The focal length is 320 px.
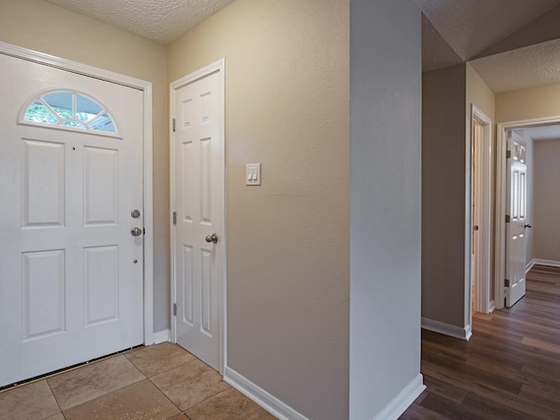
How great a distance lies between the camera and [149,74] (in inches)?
101

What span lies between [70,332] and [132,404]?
2.49 ft

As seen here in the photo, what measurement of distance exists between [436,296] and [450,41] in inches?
83.9

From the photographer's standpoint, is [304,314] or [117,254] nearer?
[304,314]

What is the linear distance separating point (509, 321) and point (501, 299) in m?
0.39

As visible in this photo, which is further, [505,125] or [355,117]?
[505,125]

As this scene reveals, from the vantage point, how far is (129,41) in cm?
246

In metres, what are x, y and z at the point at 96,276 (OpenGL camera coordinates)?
(-1.33, -0.49, -2.35)

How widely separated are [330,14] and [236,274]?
153cm

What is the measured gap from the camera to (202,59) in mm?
2271

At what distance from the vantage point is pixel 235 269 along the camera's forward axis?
2.03 m

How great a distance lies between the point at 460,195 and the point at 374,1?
5.94 feet

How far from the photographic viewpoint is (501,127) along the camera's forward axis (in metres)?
3.38

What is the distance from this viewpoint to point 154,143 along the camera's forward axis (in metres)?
2.59

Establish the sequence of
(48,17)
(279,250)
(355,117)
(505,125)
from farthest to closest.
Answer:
(505,125) → (48,17) → (279,250) → (355,117)

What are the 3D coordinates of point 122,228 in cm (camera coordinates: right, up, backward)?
(-120, -14, -246)

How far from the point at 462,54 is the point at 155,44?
2.51m

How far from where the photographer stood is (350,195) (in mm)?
1426

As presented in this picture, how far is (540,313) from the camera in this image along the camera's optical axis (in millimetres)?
3256

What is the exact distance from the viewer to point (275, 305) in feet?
5.82

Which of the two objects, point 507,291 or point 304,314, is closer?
point 304,314

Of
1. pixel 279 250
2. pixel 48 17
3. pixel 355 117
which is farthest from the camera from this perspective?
pixel 48 17

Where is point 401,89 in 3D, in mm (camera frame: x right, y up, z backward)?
(699, 698, -1798)
